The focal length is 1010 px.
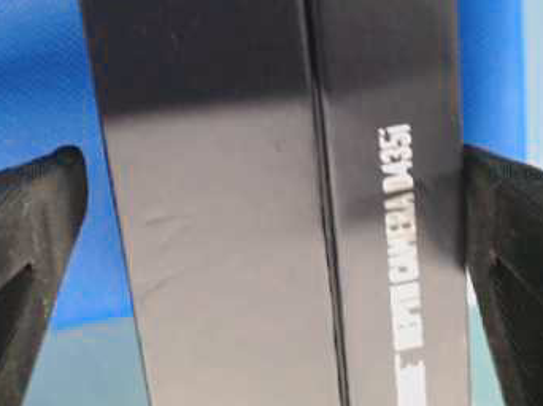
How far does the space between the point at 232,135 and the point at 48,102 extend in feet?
0.326

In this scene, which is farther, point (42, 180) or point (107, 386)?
point (107, 386)

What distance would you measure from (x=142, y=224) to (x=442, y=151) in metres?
0.044

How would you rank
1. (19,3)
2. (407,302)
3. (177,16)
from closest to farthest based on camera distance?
(177,16) → (407,302) → (19,3)

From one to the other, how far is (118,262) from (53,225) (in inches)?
3.30

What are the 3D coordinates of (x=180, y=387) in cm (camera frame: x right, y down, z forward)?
(-1.4, 2.8, 15.6)

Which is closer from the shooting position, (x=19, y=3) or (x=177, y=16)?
(x=177, y=16)

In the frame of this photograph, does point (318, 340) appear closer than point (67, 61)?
Yes

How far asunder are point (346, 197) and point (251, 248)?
1.6 centimetres

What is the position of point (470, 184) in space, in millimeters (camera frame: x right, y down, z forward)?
(30, -3, 152)

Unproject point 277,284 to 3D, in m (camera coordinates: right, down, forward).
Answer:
(0.001, 0.012, 0.151)

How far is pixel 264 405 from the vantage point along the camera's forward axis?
0.159 m

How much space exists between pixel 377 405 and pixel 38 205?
0.201 feet

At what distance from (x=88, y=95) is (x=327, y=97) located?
101mm

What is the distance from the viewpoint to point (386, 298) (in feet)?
0.507

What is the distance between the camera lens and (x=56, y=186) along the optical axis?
0.537 ft

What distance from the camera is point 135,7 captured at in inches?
5.19

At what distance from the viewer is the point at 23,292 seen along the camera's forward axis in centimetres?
15.3

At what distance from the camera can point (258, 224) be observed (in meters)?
0.147

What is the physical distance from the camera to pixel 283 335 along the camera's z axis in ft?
0.507

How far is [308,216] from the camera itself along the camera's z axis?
0.484 feet

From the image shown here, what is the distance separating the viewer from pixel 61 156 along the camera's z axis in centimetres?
17.3

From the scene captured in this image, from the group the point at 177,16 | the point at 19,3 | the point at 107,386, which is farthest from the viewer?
the point at 107,386
